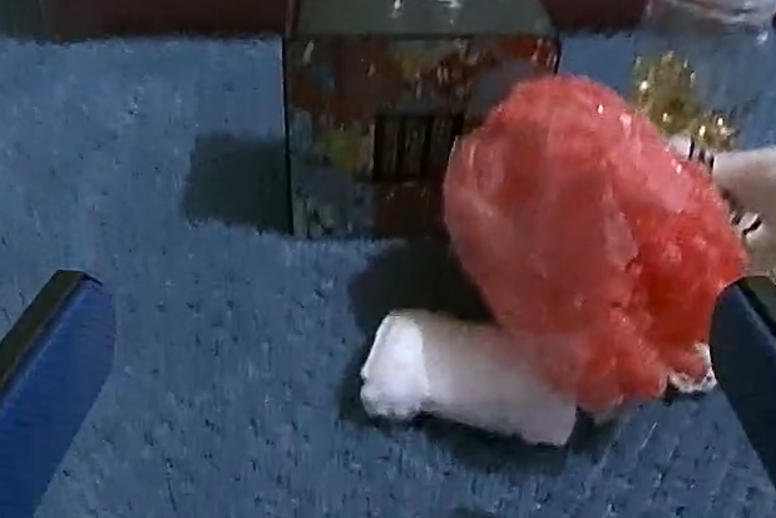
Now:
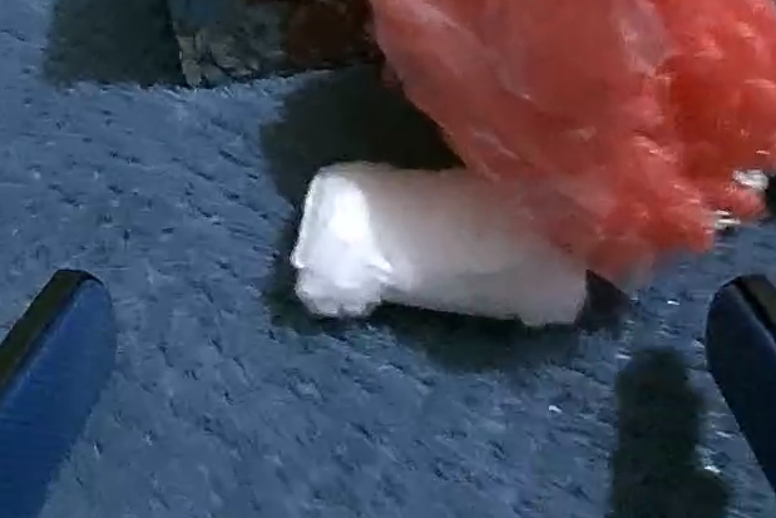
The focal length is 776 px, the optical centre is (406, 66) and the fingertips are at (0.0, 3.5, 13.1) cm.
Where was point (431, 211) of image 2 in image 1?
[469, 350]
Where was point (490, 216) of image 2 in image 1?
[510, 358]
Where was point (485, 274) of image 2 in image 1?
[501, 399]
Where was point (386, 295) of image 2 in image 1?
[425, 405]
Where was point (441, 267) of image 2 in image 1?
[470, 391]
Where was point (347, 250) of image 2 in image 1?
[402, 369]
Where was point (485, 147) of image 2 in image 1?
[510, 307]
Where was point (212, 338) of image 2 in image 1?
[291, 420]
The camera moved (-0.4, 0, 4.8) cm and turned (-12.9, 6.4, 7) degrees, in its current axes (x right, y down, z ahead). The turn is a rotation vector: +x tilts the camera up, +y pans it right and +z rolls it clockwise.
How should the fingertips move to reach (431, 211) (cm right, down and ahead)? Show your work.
In image 1: (469, 350)
Lens distortion: too large to triangulate
Depth ≈ 12.5 cm
Right of the camera = (x - centre x) · depth / focal length = (431 - 406) · 12.5 / 776 = 0.4 cm
Down from the camera = (y - centre y) · depth / focal length = (211 - 66) · 12.5 / 776 = 2.3 cm
From the fingertips = (right, down, depth) - fingertips = (0.4, 2.3, 12.5) - (0.0, 3.5, 13.1) = (0.4, -1.2, -0.6) cm
Between the fingers? maybe
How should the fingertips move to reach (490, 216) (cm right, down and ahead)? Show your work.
In image 1: (510, 358)
Lens distortion: too large to triangulate
Depth ≈ 12.2 cm
Right of the camera = (x - centre x) · depth / focal length = (490 - 406) · 12.2 / 776 = 1.3 cm
Down from the camera = (y - centre y) · depth / focal length = (216 - 66) · 12.2 / 776 = 2.4 cm
From the fingertips = (right, down, depth) - fingertips = (1.3, 2.4, 12.2) - (0.0, 3.5, 13.1) = (1.3, -1.1, -0.9) cm
Between the fingers? maybe
